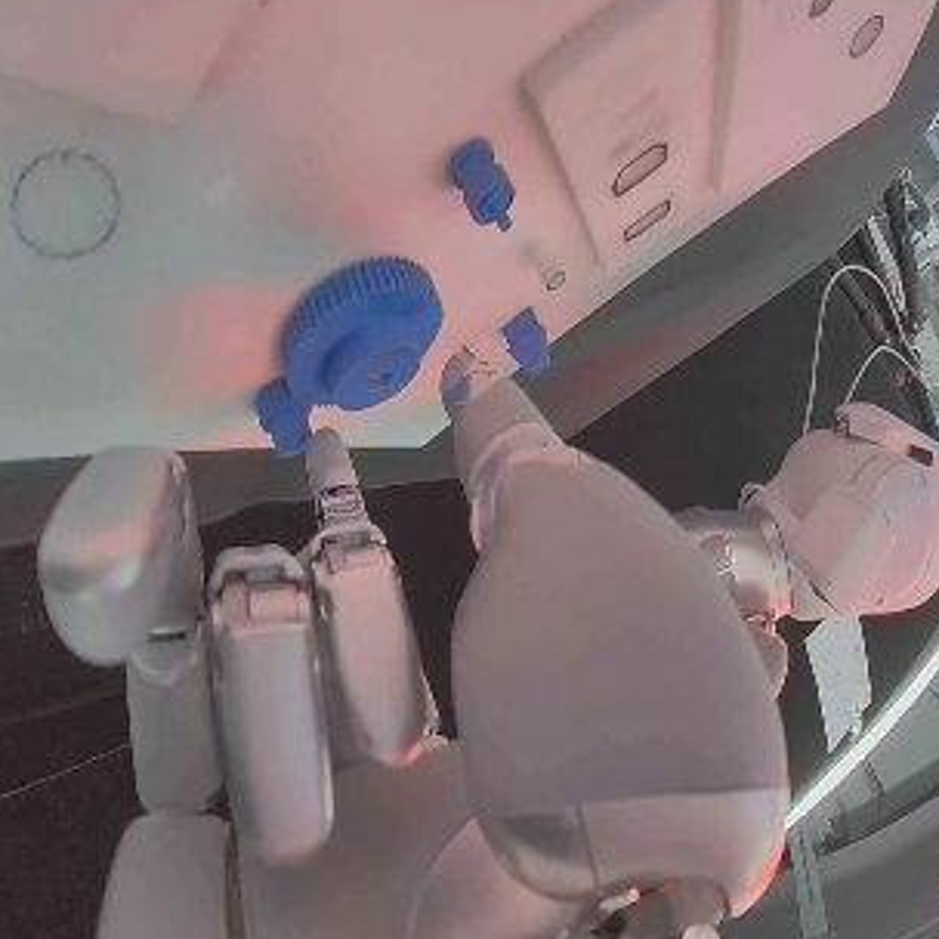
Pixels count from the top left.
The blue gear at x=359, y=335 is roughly 0.056 m across.
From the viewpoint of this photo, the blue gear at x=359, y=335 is 0.129 m away.
